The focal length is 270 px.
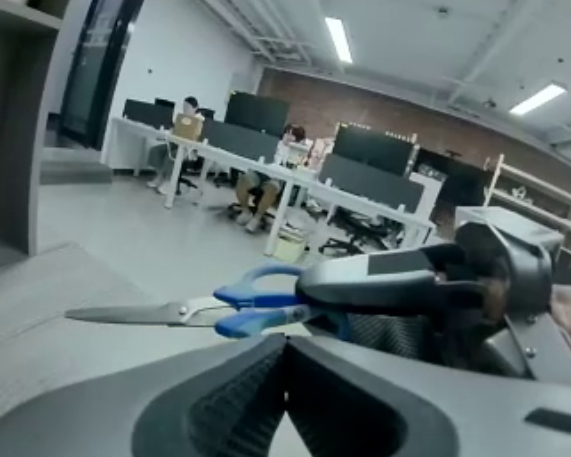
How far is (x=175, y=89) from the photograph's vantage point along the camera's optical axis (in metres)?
3.44

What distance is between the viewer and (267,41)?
404.3 centimetres

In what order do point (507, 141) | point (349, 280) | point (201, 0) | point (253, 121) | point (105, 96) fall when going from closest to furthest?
point (349, 280) → point (253, 121) → point (105, 96) → point (201, 0) → point (507, 141)

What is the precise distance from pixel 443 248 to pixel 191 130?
265.8 cm

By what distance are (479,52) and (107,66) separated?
4.57 meters

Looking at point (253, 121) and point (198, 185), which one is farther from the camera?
point (198, 185)

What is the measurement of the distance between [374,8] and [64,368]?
12.129 ft

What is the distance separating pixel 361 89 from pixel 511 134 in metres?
2.80

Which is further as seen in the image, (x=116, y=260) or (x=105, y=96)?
(x=105, y=96)

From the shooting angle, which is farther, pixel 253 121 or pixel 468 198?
pixel 468 198

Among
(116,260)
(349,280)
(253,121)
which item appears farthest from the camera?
(253,121)

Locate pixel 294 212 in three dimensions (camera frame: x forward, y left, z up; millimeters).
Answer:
(2496, -83, 148)

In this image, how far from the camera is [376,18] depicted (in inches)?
104.28

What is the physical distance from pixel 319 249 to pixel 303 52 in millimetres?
3462

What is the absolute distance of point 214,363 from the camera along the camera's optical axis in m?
0.08

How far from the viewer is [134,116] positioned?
2.68 m

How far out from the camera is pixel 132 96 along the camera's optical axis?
9.583 feet

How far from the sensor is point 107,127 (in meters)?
2.76

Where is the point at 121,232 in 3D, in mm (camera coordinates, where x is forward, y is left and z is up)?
(1882, 1256, -43)

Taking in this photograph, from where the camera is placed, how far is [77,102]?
2674 mm

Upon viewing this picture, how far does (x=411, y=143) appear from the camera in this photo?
1.89 m

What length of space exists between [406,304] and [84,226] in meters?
2.23

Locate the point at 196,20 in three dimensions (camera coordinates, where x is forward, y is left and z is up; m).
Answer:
(3.149, 1.295, 3.017)
